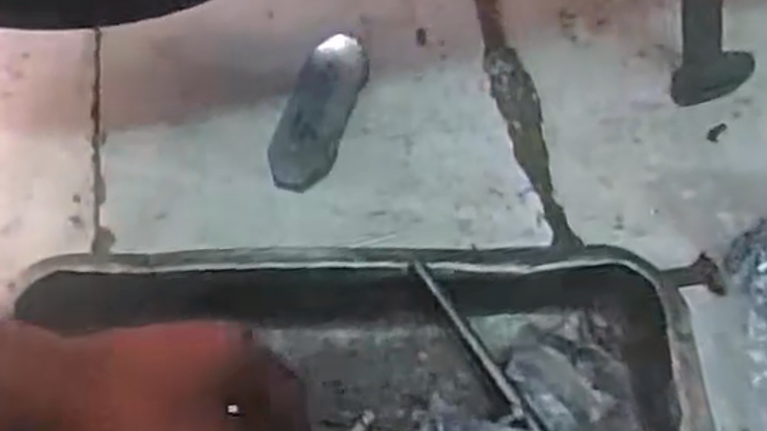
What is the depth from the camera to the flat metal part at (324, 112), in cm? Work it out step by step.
Edge pixels: (351, 35), (286, 190)
Physical size across the line of sight ≈ 12.0 cm
Apparent size = √((351 − 286)² + (190 − 35)²) = 168 px
Focal length ≈ 930 px
Distance from the camera = focal length × physical size ÷ apparent size = 930 × 12.0 ÷ 168 = 66.4 cm
